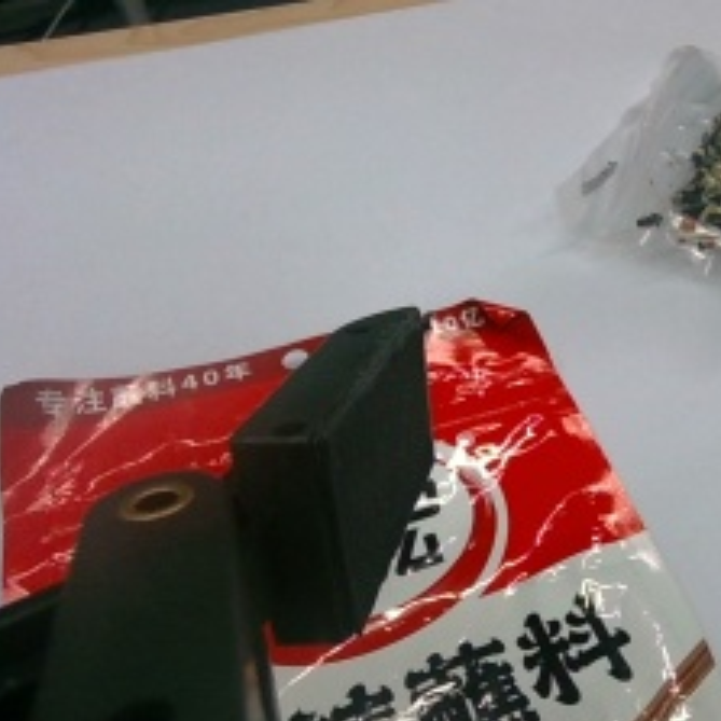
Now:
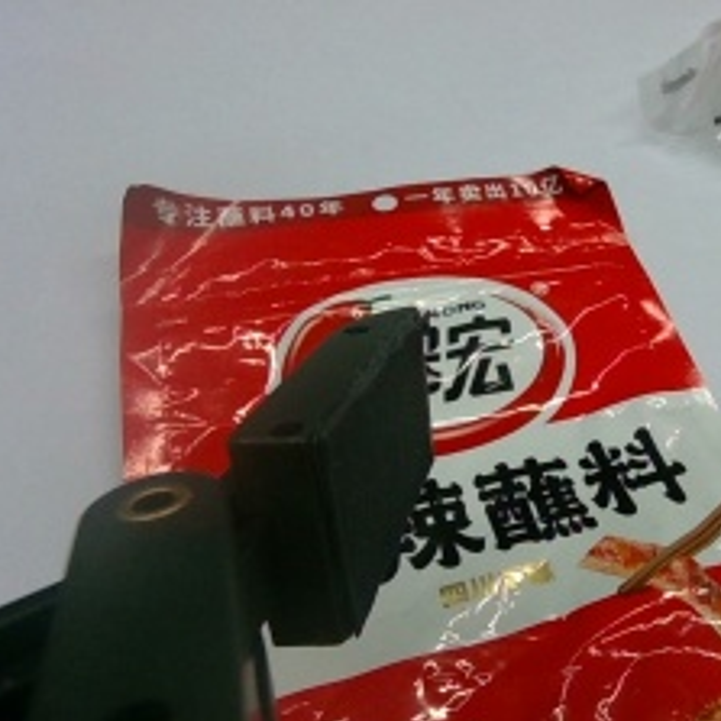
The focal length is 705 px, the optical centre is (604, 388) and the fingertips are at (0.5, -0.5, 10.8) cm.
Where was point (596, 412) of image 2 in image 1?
[532, 577]
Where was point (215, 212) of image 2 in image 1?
[109, 394]
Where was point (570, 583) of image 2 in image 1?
out of view
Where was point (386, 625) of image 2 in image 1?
out of view
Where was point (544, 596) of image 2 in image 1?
out of view
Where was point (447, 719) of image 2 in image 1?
out of view
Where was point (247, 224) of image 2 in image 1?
[146, 402]
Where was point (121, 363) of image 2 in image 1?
[2, 589]
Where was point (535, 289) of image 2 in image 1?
[460, 441]
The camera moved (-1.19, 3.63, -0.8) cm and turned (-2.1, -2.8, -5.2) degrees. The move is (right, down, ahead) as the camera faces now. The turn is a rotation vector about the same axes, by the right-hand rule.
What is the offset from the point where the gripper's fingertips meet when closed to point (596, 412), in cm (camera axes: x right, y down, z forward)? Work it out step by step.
Match in image 1: (532, 577)
Lens distortion: small
With the camera's turn undone = (532, 577) rotated by (2.1, 2.8, 5.2) degrees = (552, 543)
Shift in y = 543 - 412 = 131 px
Pixels from centre = 543 - 388 = 155 px
Depth = (focal length * move down - pixels from centre * move ahead) / shift = (705 * 3.63 - 155 * (-0.8)) / 131 = (2559.15 - (-124)) / 131 = 2683.15 / 131 = 20.5 cm
Right of the camera = (x - centre x) * depth / focal length = (596 - 604) * 20.5 / 705 = -0.2 cm
Down from the camera = (y - centre y) * depth / focal length = (412 - 388) * 20.5 / 705 = 0.7 cm
From the fingertips = (right, down, depth) - fingertips = (-0.2, 0.7, 20.5) - (0.5, -0.5, 10.8) = (-0.7, 1.2, 9.7) cm
Between the fingers? no
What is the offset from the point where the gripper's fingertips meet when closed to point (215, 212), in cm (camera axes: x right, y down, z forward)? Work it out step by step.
Match in image 1: (109, 394)
Lens distortion: small
With the camera's turn undone = (109, 394) rotated by (2.1, 2.8, 5.2) degrees = (161, 326)
Shift in y = 326 - 212 = 114 px
Pixels from centre = 326 - 388 = -62 px
Depth = (focal length * move down - pixels from centre * move ahead) / shift = (705 * 3.63 - (-62) * (-0.8)) / 114 = (2559.15 - 49.6) / 114 = 2509.55 / 114 = 22.0 cm
Right of the camera ≈ -12.3 cm
Down from the camera ≈ -5.5 cm
From the fingertips = (right, down, depth) - fingertips = (-12.3, -5.5, 22.0) - (0.5, -0.5, 10.8) = (-12.8, -5.0, 11.2) cm
Between the fingers? no
